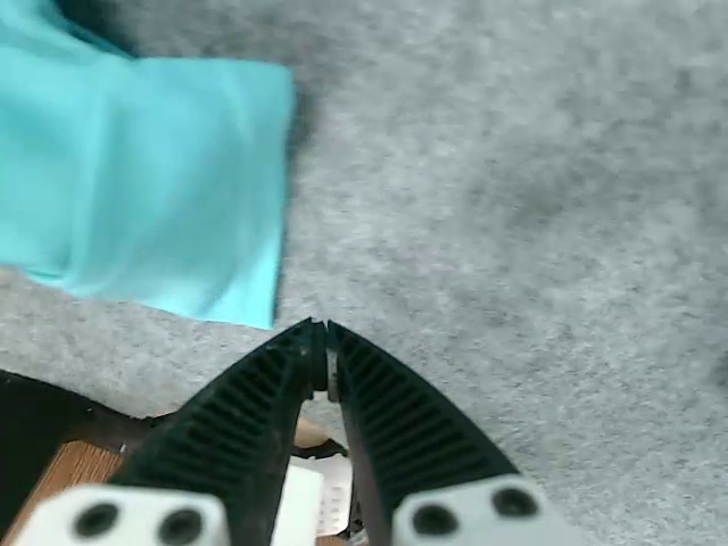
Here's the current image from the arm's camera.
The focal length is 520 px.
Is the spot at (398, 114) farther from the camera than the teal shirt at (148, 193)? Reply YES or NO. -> YES.
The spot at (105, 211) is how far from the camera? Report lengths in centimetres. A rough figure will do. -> Approximately 12 cm.
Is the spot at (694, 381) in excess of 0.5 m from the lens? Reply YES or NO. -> NO.
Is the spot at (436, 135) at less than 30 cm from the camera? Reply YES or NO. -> YES.
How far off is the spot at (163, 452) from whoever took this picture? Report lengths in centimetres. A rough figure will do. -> Approximately 9 cm.
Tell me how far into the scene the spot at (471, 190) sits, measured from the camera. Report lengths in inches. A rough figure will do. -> Approximately 6 in.
